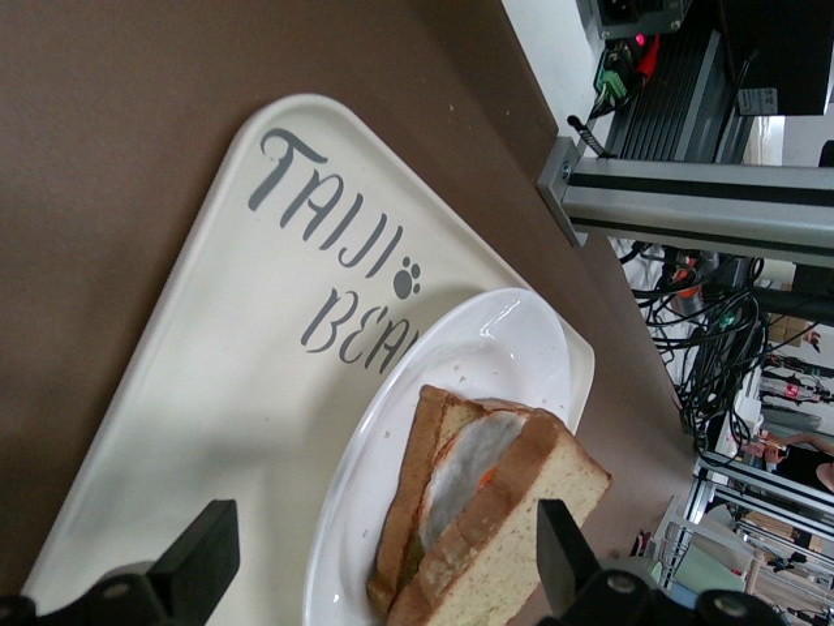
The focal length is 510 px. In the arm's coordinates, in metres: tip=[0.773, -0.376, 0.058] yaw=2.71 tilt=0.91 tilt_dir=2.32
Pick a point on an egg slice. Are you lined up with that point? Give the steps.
Egg slice: at (467, 459)
Spot straight below the gripper: (275, 438)
Gap right in the image ≈ 0.092 m
Gap up in the image ≈ -0.051 m
Image right, in the arm's axes = (cos(yaw), sin(yaw)) = (cos(2.71), sin(2.71)) = (-0.908, 0.418)
Image up, in the arm's axes = (-sin(yaw), cos(yaw)) = (-0.418, -0.908)
Move = gap right × image right + gap up × image up = 0.092 × (-0.908, 0.418) + (-0.051) × (-0.418, -0.908) = (-0.062, 0.085) m
Target = tip + move = (0.773, -0.376) + (-0.062, 0.085) = (0.711, -0.291) m
Distance to move = √((-0.062)² + 0.085²) = 0.105 m
Lined up (within 0.02 m)? 0.105 ≥ 0.02, so no
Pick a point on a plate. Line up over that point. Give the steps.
Plate: at (499, 346)
Spot straight below the gripper: (275, 438)
Gap right in the image ≈ 0.147 m
Gap up in the image ≈ -0.011 m (measured parallel to the ground, though from here the point appears above the landing spot)
Image right, in the arm's axes = (cos(yaw), sin(yaw)) = (cos(2.71), sin(2.71)) = (-0.908, 0.418)
Image up, in the arm's axes = (-sin(yaw), cos(yaw)) = (-0.418, -0.908)
Move = gap right × image right + gap up × image up = 0.147 × (-0.908, 0.418) + (-0.011) × (-0.418, -0.908) = (-0.129, 0.071) m
Target = tip + move = (0.773, -0.376) + (-0.129, 0.071) = (0.644, -0.305) m
Distance to move = √((-0.129)² + 0.071²) = 0.147 m
Lined up before moving (within 0.02 m)? 0.147 ≥ 0.02, so no
